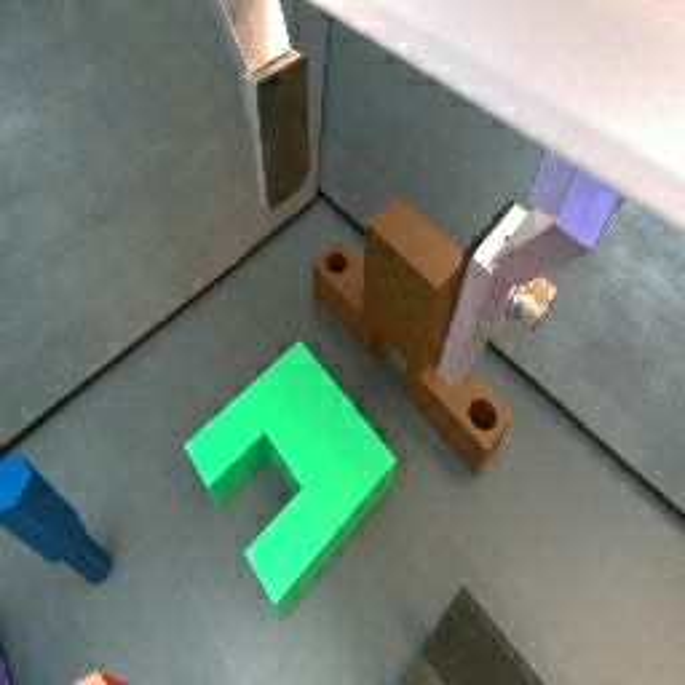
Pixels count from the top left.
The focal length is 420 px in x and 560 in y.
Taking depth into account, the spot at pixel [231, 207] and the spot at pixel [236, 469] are 18.9 cm apart.
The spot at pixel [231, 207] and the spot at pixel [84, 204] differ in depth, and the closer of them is the spot at pixel [84, 204].
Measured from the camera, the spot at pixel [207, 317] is 36.5 cm away.
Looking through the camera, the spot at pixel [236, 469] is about 27.8 cm away.
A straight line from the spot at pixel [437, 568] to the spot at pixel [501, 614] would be 4.3 cm long.
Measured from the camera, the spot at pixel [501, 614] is 25.8 cm away.
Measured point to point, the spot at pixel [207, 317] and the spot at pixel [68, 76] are 16.8 cm apart.
